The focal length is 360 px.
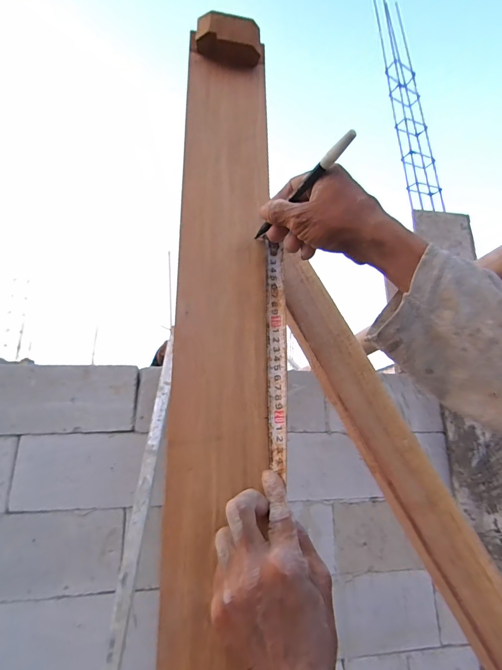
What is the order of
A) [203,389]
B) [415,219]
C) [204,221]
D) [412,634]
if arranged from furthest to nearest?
[415,219] → [412,634] → [204,221] → [203,389]

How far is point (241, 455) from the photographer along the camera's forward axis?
34.2 cm

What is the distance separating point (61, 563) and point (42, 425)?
37.0cm

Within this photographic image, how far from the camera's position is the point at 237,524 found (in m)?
0.28

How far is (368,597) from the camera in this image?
1074mm

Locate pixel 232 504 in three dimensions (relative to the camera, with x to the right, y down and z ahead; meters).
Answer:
(-0.015, 0.134, 0.287)

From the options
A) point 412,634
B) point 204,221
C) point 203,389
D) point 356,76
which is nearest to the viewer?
point 203,389

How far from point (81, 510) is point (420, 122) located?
2225 millimetres

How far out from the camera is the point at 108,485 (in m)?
1.04

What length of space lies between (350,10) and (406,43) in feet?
1.27

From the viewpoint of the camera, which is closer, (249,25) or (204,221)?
(204,221)

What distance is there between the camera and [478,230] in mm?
1897

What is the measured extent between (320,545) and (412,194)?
60.38 inches

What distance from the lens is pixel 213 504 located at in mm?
326

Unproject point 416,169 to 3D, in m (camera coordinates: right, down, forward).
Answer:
(0.809, -0.811, 1.767)

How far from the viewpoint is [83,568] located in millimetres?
970

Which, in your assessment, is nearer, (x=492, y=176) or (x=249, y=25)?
(x=249, y=25)

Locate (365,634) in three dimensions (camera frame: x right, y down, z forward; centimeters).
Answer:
(33.2, 86.5, 104.5)

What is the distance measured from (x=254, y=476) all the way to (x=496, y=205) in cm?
192.9

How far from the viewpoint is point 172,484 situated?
32.3 centimetres

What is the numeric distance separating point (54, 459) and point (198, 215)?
0.94 meters

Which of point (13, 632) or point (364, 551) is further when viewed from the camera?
point (364, 551)

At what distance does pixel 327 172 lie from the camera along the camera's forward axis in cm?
33.2
